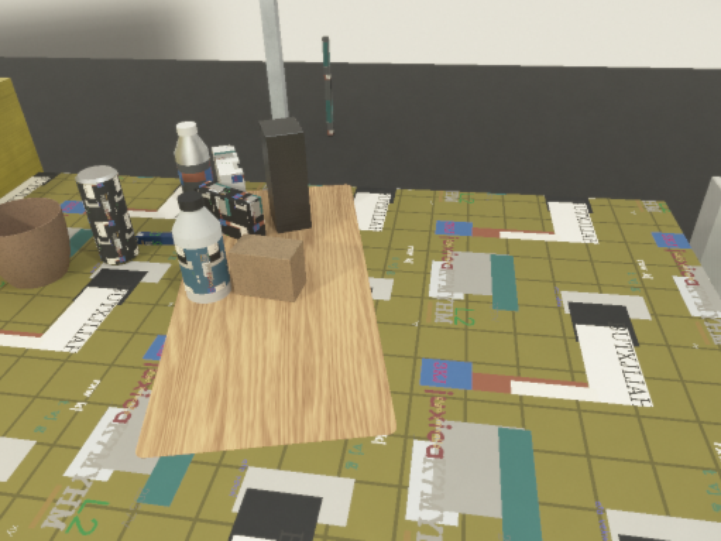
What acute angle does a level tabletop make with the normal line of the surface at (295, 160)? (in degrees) Approx. 0 degrees
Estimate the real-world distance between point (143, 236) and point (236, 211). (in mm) Approx. 149 mm
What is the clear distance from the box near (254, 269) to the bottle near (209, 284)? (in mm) Approx. 9 mm
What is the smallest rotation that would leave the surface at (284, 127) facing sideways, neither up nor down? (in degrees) Approx. 89 degrees
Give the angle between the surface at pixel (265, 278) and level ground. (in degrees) Approx. 90 degrees
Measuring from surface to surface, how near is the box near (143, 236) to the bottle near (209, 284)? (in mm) Approx. 108 mm
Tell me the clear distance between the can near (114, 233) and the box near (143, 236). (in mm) Approx. 9 mm
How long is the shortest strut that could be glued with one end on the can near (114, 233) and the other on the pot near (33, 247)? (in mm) Approx. 29 mm
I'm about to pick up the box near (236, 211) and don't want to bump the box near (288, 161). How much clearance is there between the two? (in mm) Approx. 17 mm
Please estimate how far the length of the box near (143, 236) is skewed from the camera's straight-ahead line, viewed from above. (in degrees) Approx. 85 degrees
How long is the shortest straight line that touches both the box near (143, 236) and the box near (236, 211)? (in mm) Approx. 49 mm
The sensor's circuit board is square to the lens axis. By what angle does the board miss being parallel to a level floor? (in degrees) Approx. 56 degrees
